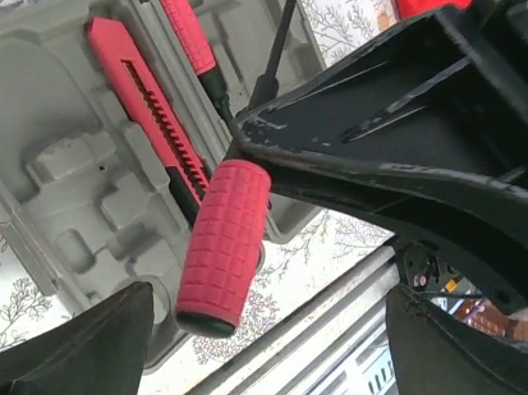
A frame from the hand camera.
Report the depth value at the grey case at [15, 85]. Answer in centimetres. No need to be exact. 26
Does the grey case at [15, 85] lie left or right of the jaws? left
